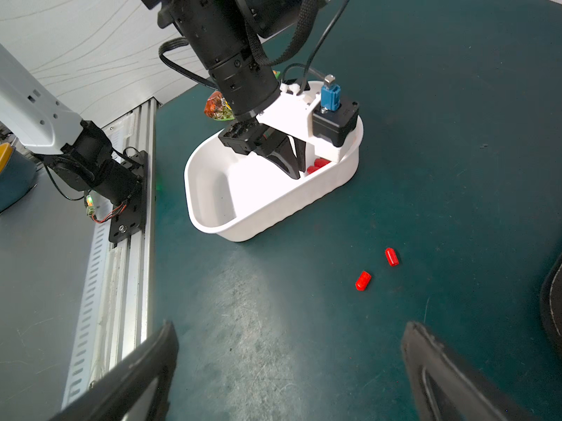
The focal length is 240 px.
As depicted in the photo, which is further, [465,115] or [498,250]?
[465,115]

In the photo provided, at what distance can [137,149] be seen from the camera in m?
0.569

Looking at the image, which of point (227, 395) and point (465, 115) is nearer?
point (227, 395)

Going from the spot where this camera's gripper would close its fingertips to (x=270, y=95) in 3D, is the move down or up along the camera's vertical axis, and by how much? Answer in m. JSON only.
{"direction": "up", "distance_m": 0.156}

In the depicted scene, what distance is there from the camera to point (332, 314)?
266 millimetres

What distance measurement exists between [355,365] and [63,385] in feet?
1.310

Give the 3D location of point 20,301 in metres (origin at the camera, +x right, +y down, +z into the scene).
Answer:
(-0.487, 0.159, 0.454)

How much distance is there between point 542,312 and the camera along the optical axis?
0.679ft

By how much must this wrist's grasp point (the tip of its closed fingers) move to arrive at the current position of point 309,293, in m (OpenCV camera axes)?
(0.032, 0.044, 0.189)

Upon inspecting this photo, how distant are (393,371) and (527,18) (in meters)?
0.546

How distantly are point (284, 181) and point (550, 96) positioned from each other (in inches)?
14.41

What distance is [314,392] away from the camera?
0.784ft

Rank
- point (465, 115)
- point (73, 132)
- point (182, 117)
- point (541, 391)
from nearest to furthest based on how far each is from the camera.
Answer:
point (541, 391), point (465, 115), point (73, 132), point (182, 117)

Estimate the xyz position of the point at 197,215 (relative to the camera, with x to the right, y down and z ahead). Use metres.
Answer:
(-0.114, 0.006, 0.330)

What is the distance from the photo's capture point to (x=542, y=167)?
0.864 feet

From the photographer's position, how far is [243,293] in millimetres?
314

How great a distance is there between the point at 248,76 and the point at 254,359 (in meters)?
0.281

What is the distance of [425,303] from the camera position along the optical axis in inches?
9.52

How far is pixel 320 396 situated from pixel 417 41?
55.2 centimetres

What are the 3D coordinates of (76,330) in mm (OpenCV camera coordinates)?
(-319, 174, 378)

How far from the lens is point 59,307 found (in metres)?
0.414

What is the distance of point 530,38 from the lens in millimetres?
352

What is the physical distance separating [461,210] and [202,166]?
0.366 meters

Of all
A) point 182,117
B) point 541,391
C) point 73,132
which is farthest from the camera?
point 182,117

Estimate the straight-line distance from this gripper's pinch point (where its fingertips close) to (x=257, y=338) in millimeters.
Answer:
209

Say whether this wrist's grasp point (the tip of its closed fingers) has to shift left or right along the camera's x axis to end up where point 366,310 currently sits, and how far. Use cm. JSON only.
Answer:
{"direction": "right", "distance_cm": 9.1}

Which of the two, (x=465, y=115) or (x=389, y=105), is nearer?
(x=465, y=115)
